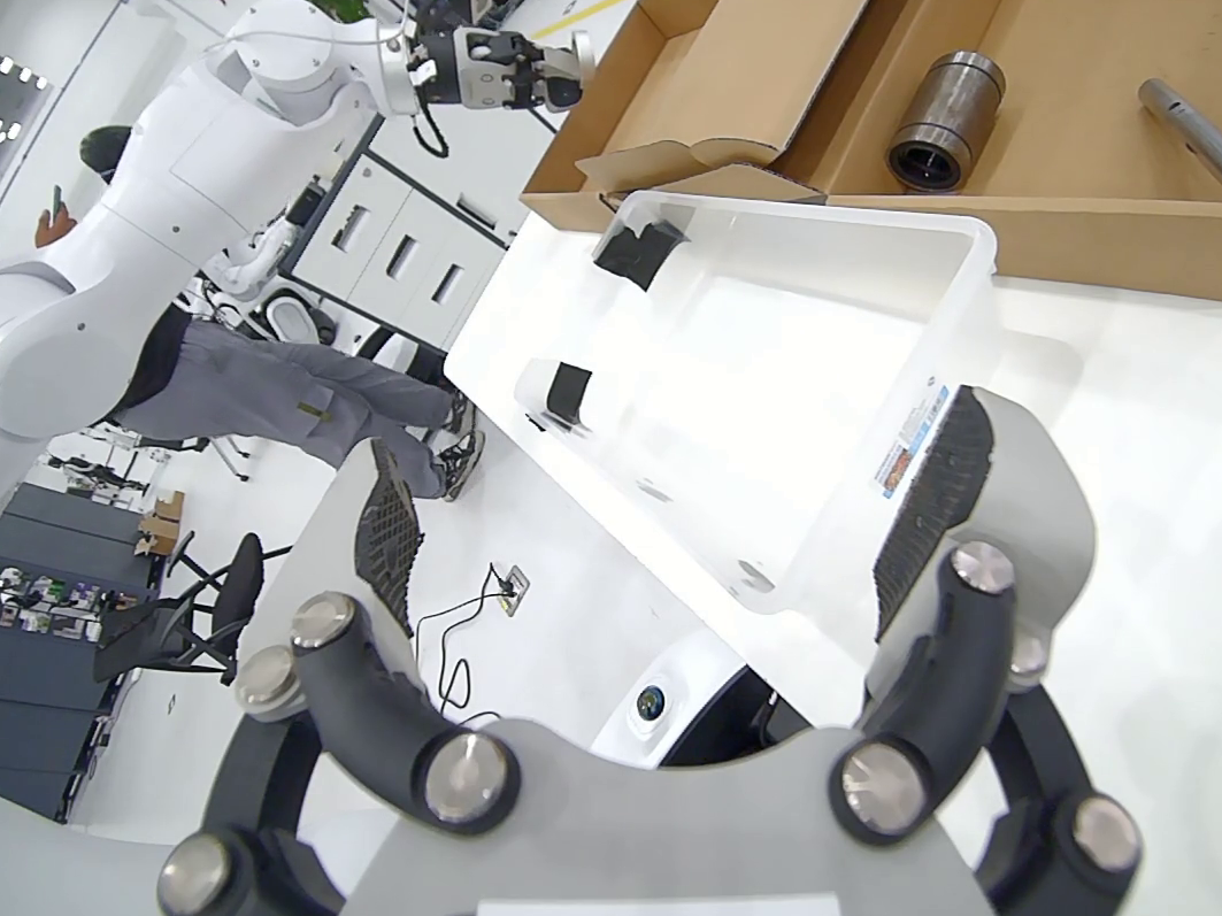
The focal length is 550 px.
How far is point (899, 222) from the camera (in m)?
0.268
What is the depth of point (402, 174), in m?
1.406
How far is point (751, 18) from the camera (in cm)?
49.2
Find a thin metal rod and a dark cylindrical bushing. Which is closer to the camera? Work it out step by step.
Thin metal rod: at (1211, 138), depth: about 23.6 cm
Dark cylindrical bushing: at (945, 123), depth: about 33.8 cm
Depths: 23.6 < 33.8
Closer: thin metal rod
